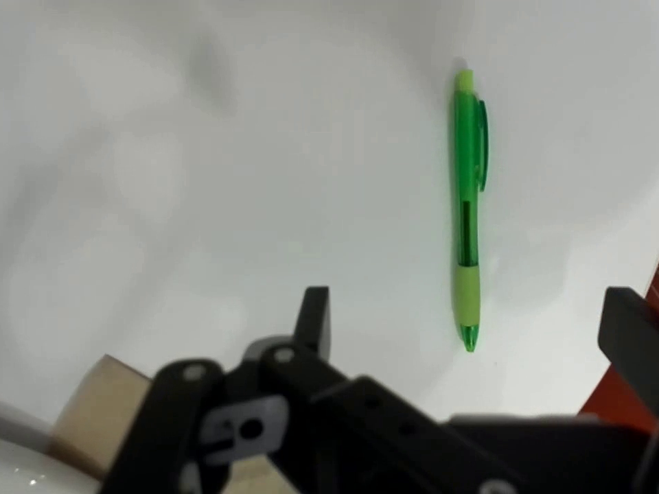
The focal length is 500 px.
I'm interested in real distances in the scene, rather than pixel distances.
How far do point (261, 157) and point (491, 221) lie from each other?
0.116 metres

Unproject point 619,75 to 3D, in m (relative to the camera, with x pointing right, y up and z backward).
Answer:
(0.130, 0.077, -0.217)

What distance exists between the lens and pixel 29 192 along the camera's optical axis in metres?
0.249

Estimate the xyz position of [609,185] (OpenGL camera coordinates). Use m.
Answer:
(0.136, 0.030, -0.235)

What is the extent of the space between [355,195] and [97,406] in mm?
183

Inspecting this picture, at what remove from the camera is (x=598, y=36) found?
0.695 ft

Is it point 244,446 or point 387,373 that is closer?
point 244,446

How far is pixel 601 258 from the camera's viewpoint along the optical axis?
24.8 cm

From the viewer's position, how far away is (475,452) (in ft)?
0.245

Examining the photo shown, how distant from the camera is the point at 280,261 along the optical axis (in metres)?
0.255

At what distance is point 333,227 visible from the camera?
0.248 meters

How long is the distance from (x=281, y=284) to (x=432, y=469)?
192 millimetres

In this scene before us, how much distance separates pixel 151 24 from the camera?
220 mm

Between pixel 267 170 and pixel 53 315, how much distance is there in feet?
0.448

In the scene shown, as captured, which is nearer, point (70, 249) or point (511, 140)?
point (511, 140)

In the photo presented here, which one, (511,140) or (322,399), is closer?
(322,399)

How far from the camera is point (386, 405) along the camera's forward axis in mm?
90

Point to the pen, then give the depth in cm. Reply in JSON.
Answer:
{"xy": [467, 206], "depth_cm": 23.7}
